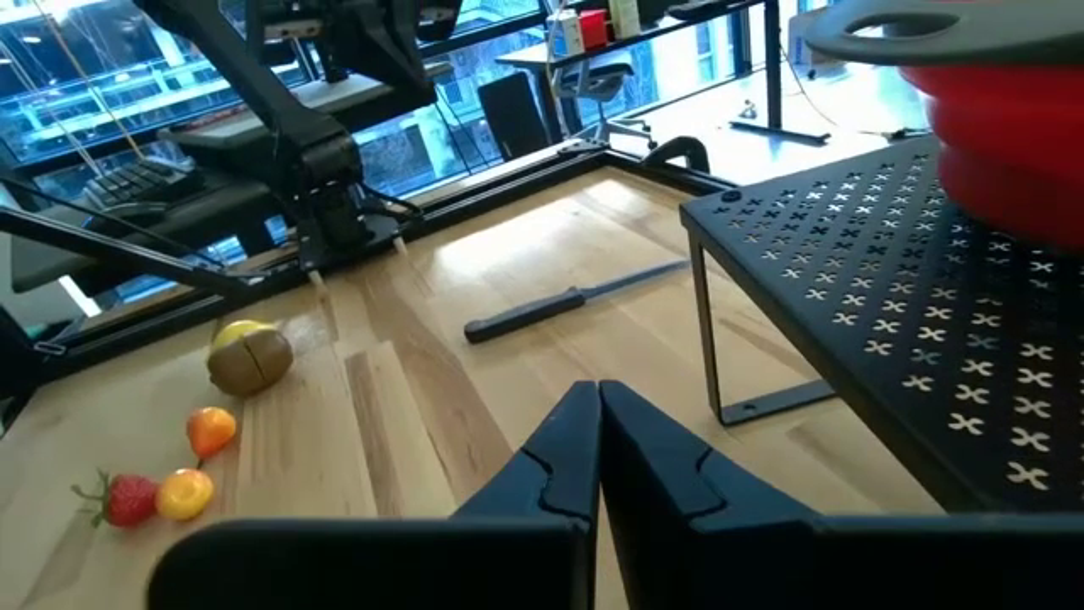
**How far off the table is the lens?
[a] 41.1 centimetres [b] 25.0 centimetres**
[b]

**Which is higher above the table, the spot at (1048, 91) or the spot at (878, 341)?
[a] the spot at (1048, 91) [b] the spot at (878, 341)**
[a]

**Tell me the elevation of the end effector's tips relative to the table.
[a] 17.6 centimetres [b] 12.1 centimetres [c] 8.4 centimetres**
[a]

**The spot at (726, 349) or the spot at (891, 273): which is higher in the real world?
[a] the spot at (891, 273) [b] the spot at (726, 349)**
[a]

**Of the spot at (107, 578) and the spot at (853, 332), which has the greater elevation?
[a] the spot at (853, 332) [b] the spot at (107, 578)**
[a]

